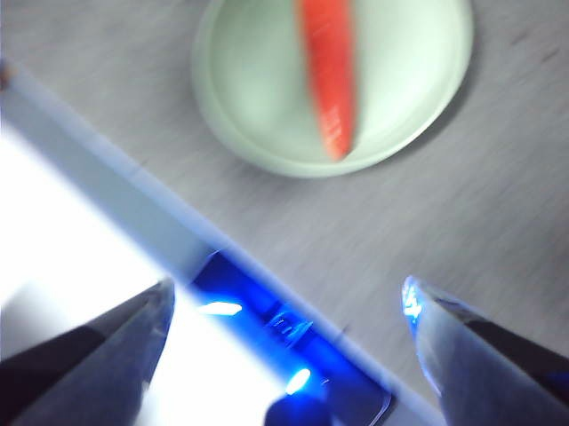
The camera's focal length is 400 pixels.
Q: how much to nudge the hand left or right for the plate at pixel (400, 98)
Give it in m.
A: 0.082 metres right
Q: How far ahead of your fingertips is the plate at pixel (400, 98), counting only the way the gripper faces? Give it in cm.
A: Approximately 19.4 centimetres
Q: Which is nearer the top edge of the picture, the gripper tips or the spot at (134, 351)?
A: The gripper tips
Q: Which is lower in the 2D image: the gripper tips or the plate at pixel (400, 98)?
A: The gripper tips
